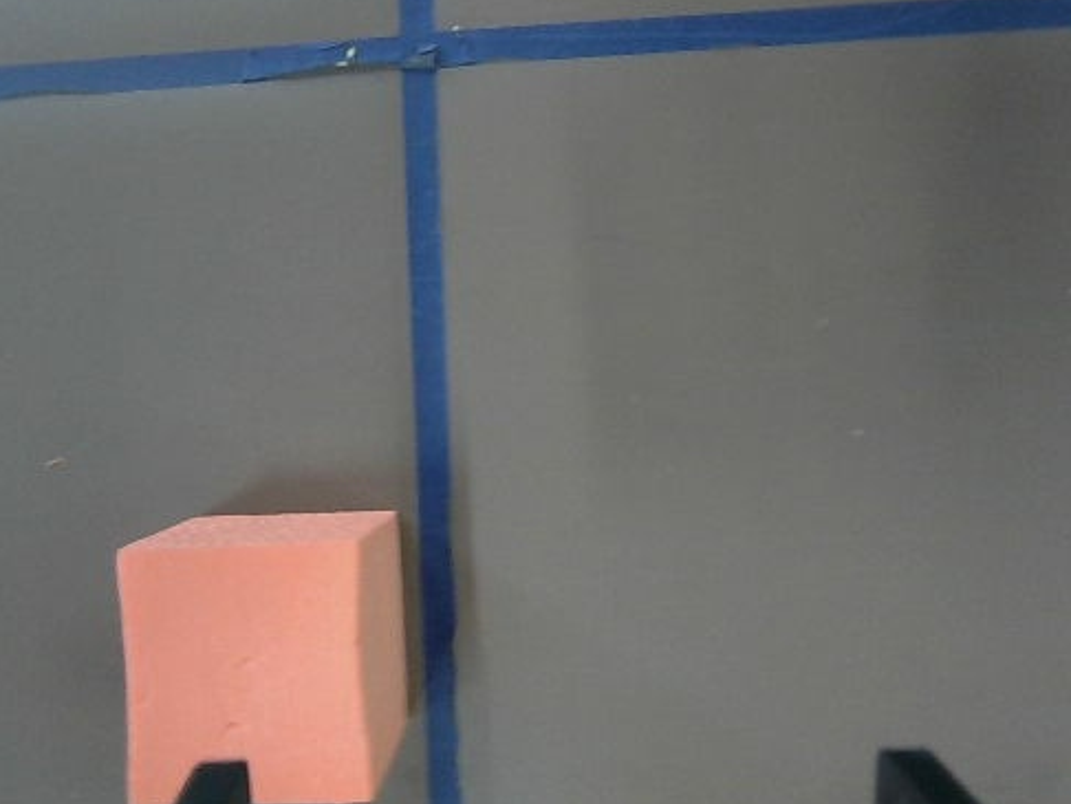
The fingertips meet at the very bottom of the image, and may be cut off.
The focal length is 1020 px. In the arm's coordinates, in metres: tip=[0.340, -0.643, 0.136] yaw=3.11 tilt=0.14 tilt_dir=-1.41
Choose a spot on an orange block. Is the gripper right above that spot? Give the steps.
Orange block: at (263, 622)
Spot straight below the gripper: (540, 626)
Offset right in the image: about -0.064 m
Offset up in the image: about 0.013 m
Image right, in the arm's axes = (cos(yaw), sin(yaw)) = (cos(3.11), sin(3.11)) = (-1.000, 0.032)
Image up, in the arm's axes = (-sin(yaw), cos(yaw)) = (-0.032, -1.000)
Move = offset right * image right + offset up * image up = -0.064 * (-1.000, 0.032) + 0.013 * (-0.032, -1.000) = (0.064, -0.015) m
New position = tip + move = (0.340, -0.643) + (0.064, -0.015) = (0.404, -0.658) m
Length of the move = sqrt(0.064^2 + (-0.015)^2) = 0.066 m
Lined up (within 0.02 m)? 0.066 >= 0.02, so no
